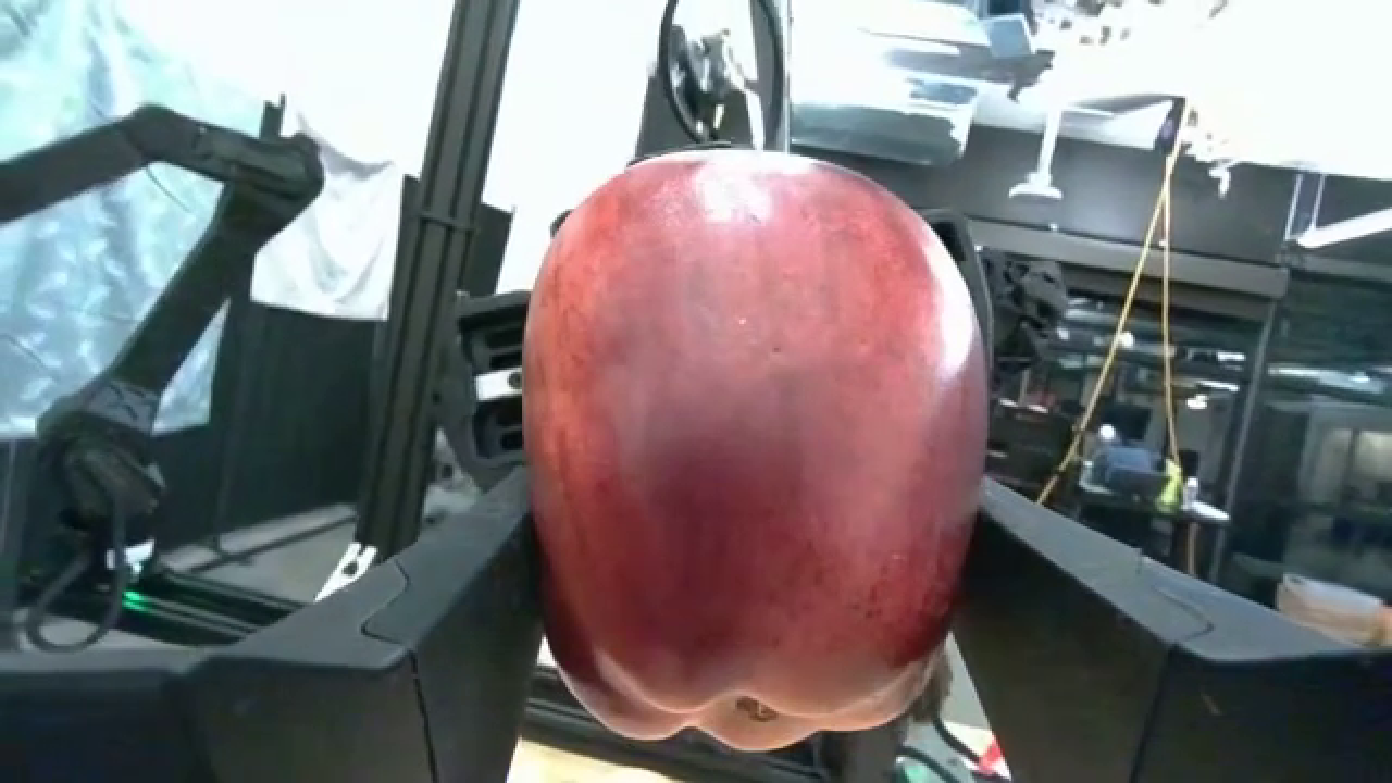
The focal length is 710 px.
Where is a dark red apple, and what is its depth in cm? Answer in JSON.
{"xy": [755, 368], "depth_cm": 7.7}
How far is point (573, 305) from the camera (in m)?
0.084
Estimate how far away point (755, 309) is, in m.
0.079
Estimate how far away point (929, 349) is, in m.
0.081
